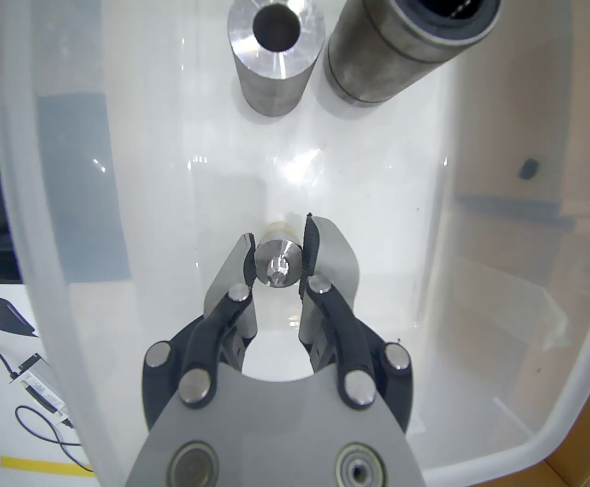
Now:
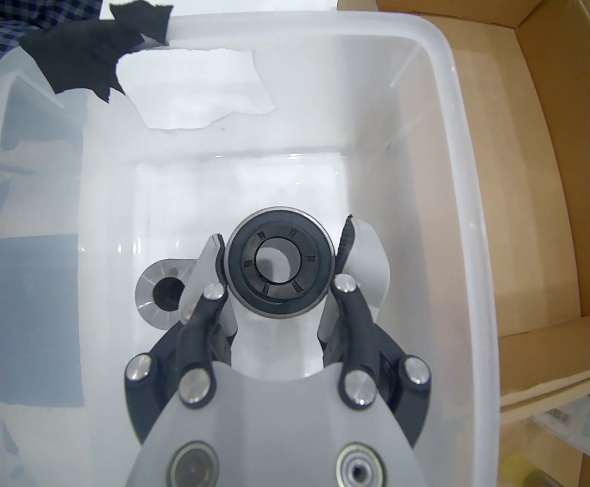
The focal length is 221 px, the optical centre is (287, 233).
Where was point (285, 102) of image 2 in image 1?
out of view
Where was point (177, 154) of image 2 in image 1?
out of view
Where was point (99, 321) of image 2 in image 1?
[137, 126]
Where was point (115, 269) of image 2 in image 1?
[153, 57]
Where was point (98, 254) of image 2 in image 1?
[129, 36]
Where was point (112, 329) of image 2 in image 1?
[154, 137]
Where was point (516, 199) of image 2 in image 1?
out of view
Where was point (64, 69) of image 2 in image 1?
out of view
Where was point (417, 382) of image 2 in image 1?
on the gripper
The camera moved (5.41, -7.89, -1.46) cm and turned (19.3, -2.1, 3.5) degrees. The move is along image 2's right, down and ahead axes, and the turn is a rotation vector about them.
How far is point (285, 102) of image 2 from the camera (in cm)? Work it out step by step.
Same point in image 1: out of view, so can't triangulate
Estimated depth ≈ 12.5 cm
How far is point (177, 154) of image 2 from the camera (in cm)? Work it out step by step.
Same point in image 1: out of view, so can't triangulate
Estimated depth ≈ 17.1 cm
